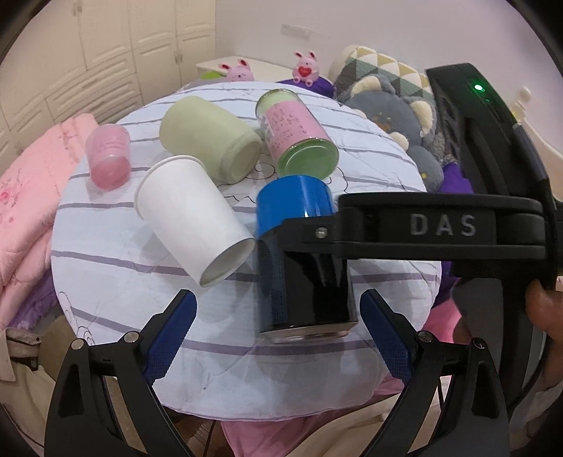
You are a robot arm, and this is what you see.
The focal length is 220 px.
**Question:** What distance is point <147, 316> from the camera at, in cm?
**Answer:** 14.3 centimeters

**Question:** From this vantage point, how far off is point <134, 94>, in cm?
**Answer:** 125.3 centimeters

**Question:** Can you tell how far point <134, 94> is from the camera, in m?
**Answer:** 1.255 meters

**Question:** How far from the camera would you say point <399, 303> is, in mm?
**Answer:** 166 millimeters

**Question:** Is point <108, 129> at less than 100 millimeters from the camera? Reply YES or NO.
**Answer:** NO

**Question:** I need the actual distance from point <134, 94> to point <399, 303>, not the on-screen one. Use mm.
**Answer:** 2088 millimeters

